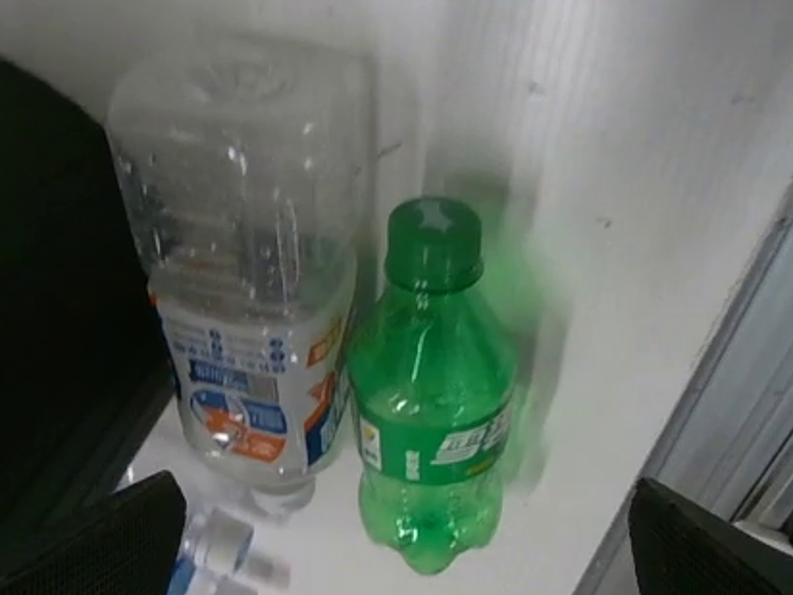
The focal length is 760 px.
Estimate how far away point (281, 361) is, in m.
0.255
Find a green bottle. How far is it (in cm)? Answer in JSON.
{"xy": [432, 362], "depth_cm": 25.3}
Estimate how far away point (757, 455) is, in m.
0.307
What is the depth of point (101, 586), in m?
0.113
